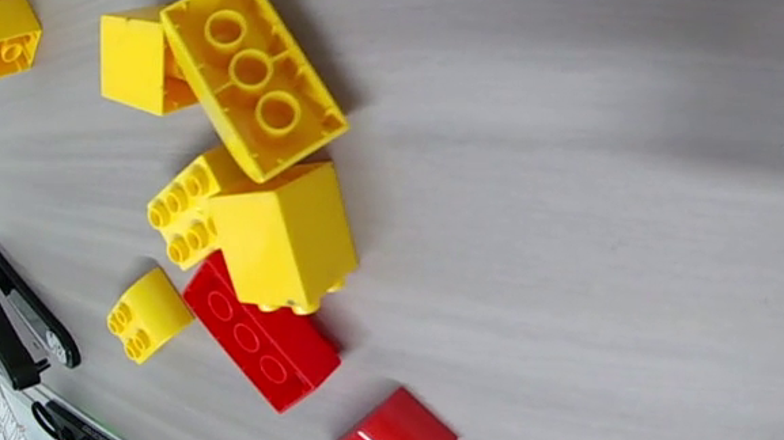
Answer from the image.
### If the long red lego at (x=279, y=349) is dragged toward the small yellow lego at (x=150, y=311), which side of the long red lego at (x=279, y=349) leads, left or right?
left

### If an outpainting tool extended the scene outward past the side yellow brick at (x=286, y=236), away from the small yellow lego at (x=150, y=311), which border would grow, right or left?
right

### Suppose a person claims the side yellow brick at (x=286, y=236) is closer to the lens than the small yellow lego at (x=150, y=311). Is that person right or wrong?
right

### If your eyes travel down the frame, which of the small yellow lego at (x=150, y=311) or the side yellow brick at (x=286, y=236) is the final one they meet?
the small yellow lego

